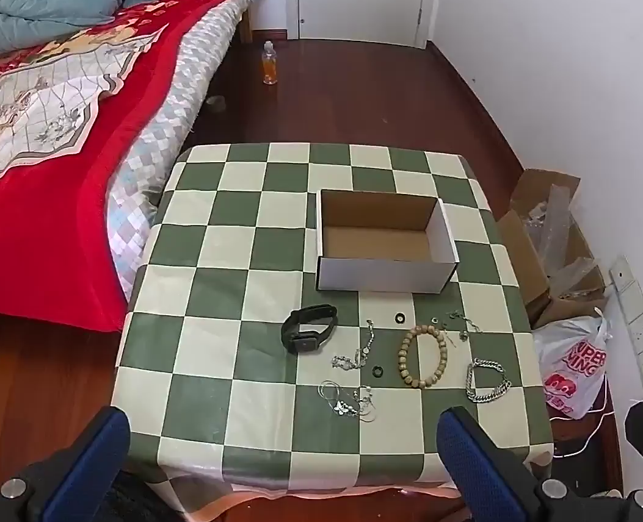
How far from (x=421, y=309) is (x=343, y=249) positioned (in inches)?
5.50

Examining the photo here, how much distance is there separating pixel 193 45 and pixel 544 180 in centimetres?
113.1

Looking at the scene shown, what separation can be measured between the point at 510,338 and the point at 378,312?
19.6cm

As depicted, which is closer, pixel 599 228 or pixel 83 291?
pixel 83 291

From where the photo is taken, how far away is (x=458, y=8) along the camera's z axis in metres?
1.69

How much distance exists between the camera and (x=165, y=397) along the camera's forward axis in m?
0.39

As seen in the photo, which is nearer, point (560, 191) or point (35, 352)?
point (35, 352)

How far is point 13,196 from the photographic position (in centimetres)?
51.4

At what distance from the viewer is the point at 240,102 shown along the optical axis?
5.289 feet

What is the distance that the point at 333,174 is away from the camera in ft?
2.11

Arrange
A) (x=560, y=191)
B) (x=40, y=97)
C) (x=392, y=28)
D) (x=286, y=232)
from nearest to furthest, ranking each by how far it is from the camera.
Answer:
(x=286, y=232) < (x=40, y=97) < (x=560, y=191) < (x=392, y=28)

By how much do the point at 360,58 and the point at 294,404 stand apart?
7.081ft

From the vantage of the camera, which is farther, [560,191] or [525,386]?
[560,191]

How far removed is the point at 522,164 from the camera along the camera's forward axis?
4.414 feet

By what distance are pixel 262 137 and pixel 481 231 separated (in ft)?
3.57

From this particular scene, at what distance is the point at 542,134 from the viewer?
1.17 m

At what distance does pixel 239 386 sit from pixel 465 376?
11.06 inches

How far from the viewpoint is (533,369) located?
444 millimetres

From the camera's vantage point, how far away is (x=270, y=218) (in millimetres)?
571

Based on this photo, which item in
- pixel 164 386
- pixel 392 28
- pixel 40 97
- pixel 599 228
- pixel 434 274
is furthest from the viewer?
pixel 392 28

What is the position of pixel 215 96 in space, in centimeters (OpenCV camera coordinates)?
(-46.8, -77.5, 156.5)

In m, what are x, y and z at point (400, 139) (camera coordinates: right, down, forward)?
(0.336, -0.513, 1.497)

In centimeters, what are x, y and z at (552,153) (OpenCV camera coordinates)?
(83.5, -40.4, 112.7)
